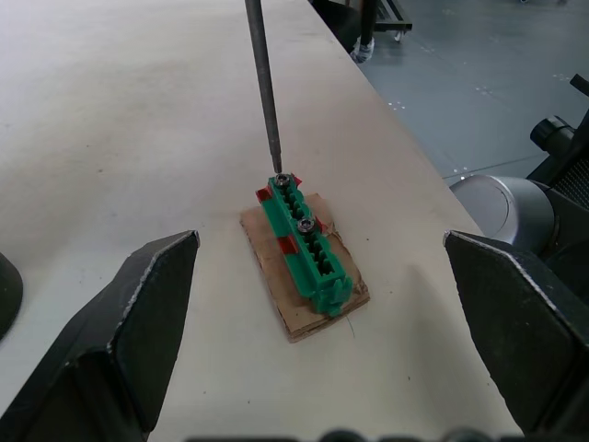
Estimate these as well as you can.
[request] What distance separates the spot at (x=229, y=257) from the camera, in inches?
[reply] Around 5.0 in
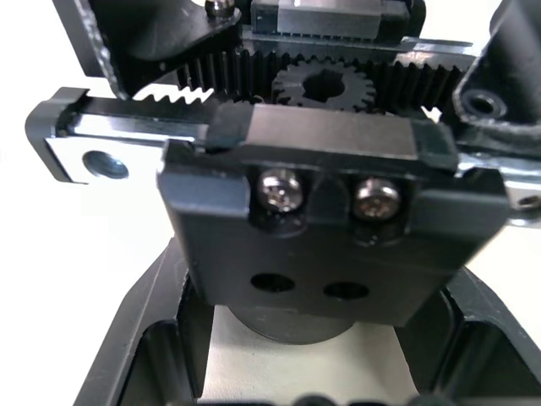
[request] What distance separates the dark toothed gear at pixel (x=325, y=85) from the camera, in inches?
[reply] Around 2.7 in
